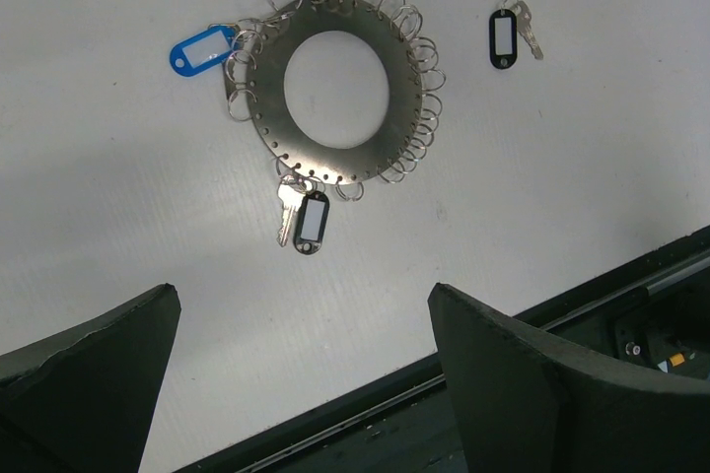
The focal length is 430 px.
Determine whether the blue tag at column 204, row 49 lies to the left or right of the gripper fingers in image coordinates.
left
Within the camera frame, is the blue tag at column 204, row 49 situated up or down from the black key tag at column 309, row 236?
up
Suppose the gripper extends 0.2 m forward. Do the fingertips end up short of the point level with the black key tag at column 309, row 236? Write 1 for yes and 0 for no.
0
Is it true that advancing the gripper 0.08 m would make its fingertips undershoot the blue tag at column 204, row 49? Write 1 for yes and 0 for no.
1
